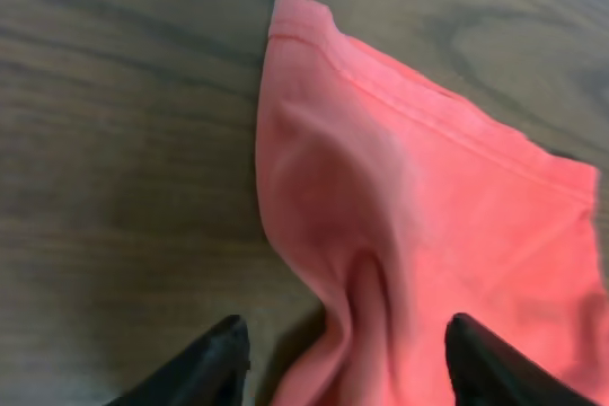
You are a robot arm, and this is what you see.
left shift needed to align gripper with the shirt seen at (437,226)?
No.
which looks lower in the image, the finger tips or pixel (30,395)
Pixel (30,395).
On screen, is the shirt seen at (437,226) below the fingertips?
No.
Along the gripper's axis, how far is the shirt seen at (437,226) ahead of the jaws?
3.0in.
